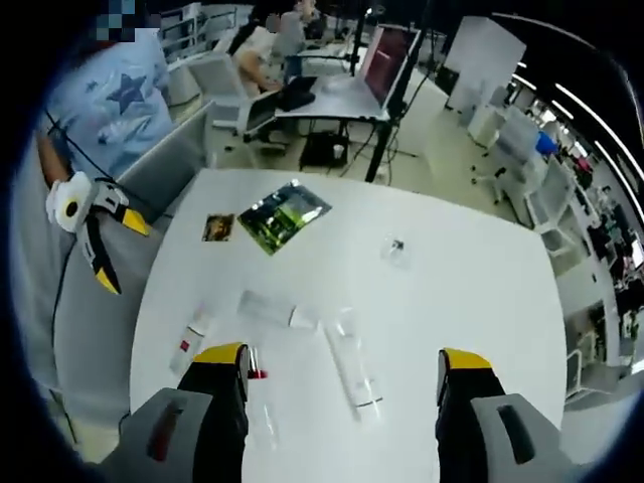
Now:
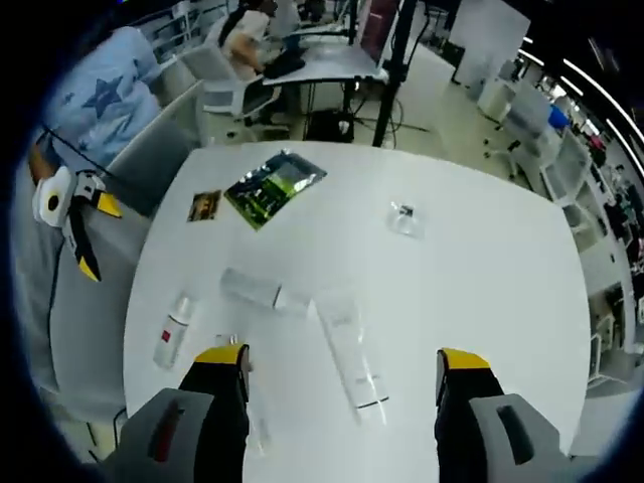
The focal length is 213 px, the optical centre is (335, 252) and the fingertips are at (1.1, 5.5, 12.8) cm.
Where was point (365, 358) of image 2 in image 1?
[362, 364]
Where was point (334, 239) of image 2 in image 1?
[338, 267]
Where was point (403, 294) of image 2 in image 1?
[394, 314]
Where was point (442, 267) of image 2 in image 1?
[427, 293]
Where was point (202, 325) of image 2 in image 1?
[218, 336]
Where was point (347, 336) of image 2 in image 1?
[348, 347]
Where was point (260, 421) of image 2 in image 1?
[271, 422]
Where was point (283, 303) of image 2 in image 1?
[297, 322]
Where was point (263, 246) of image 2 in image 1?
[276, 269]
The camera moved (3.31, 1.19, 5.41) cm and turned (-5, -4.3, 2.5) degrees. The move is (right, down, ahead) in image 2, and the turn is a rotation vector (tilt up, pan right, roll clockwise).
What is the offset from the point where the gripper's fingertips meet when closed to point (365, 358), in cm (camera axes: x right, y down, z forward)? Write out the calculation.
Same point in image 1: (362, 364)
Lens distortion: too large to triangulate
Estimated depth: about 24.1 cm
Right of the camera: about 3.7 cm
Down from the camera: about 13.2 cm
From the fingertips = (right, down, depth) - fingertips = (3.7, 13.2, 24.1) - (1.1, 5.5, 12.8) = (2.6, 7.7, 11.3) cm
Would closing now pinch that exact spot? no
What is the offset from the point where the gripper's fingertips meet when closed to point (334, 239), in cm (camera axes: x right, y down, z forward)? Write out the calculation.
Same point in image 1: (338, 267)
Lens distortion: small
Without the rotation = (338, 267) rotated by (5, 4.3, -2.5) degrees = (354, 248)
Parallax in x = 354 - 334 = 20 px
Pixels from centre = 354 - 335 = 19 px
Depth = (focal length * move right - pixels from centre * move ahead) / parallax = (213 * 3.31 - 19 * 5.41) / 20 = (705.03 - 102.79) / 20 = 602.24 / 20 = 30.1 cm
Right of the camera = (x - centre x) * depth / focal length = (334 - 335) * 30.1 / 213 = -0.1 cm
Down from the camera = (y - centre y) * depth / focal length = (239 - 252) * 30.1 / 213 = -1.8 cm
From the fingertips = (right, down, depth) - fingertips = (-0.1, -1.8, 30.1) - (1.1, 5.5, 12.8) = (-1.2, -7.3, 17.3) cm
Would closing now pinch that exact spot? no
